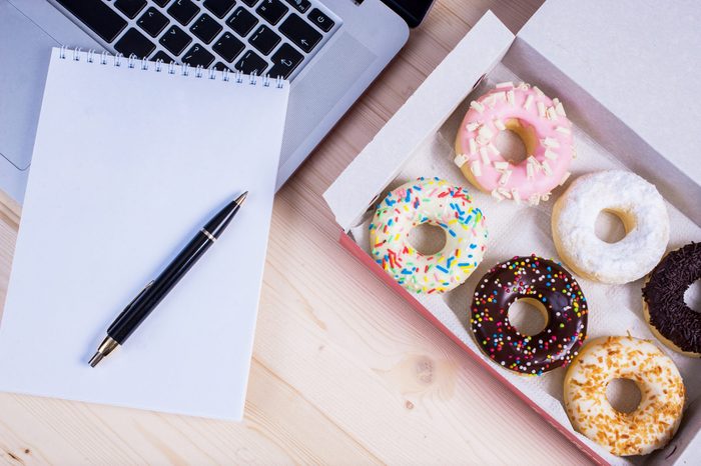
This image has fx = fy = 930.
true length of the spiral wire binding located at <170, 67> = 139 mm
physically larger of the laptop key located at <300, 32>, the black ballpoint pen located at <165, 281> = the black ballpoint pen
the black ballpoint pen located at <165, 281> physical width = 10 mm
